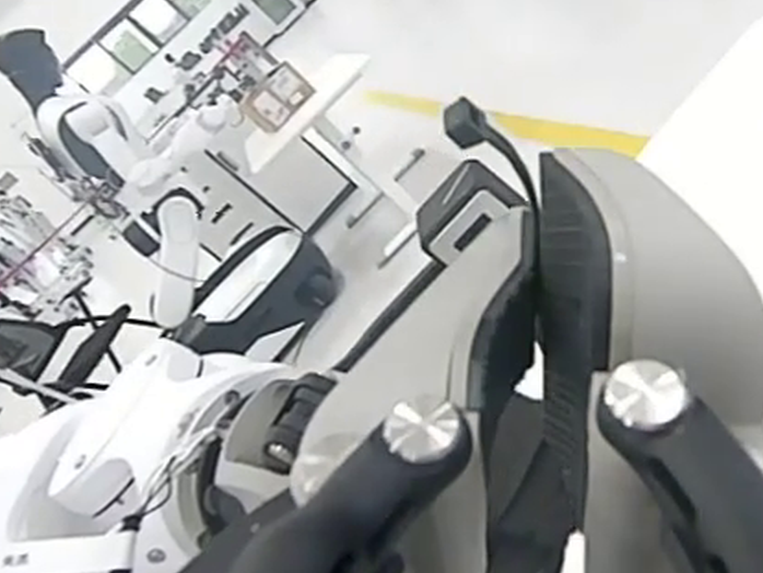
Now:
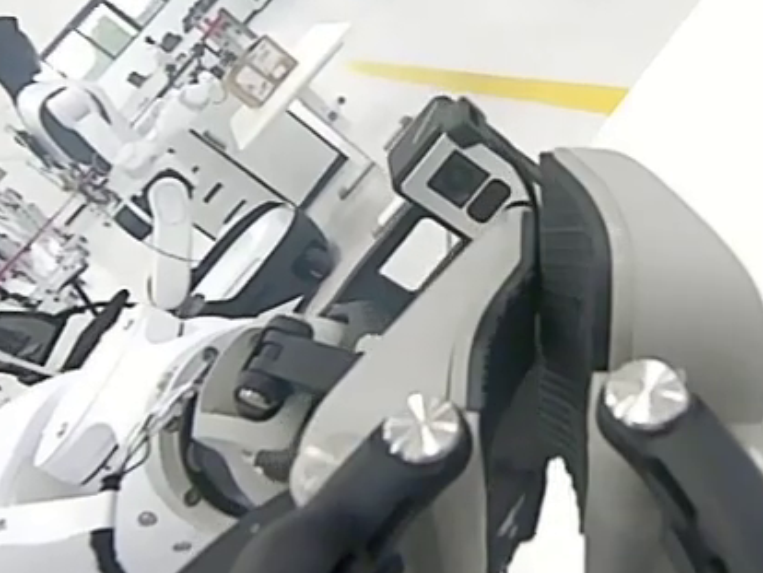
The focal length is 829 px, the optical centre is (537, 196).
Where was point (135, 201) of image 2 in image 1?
[144, 218]
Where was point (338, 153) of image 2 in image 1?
[348, 182]
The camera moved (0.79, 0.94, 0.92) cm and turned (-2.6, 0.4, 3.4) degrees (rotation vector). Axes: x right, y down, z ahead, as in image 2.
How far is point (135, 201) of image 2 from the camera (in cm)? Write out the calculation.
Same point in image 1: (144, 218)
Lens distortion: small
Corrected for the turn = (144, 218) rotated by (2.6, -0.4, -3.4) degrees = (138, 204)
Shift in x = 138 - 135 = 3 px, too small to triangulate
Estimated depth ≈ 280.4 cm
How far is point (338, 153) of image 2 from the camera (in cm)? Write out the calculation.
Same point in image 1: (348, 182)
Lens distortion: small
Corrected for the turn = (348, 182) rotated by (2.6, -0.4, -3.4) degrees = (340, 156)
Shift in y = 156 - 153 = 3 px, too small to triangulate
Estimated depth ≈ 358.3 cm
